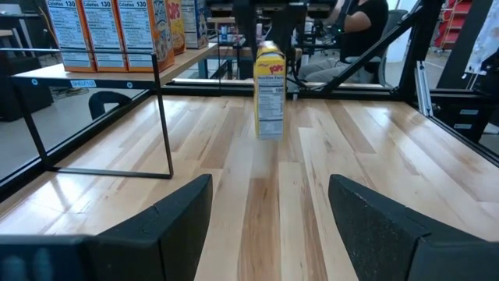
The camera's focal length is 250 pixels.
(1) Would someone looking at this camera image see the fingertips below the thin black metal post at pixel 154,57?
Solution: Yes.
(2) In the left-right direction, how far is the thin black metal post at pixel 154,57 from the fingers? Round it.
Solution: 0.13 m to the left.
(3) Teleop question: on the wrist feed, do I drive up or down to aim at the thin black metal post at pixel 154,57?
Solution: Up.
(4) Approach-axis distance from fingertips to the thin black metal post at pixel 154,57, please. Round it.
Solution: 0.22 m.
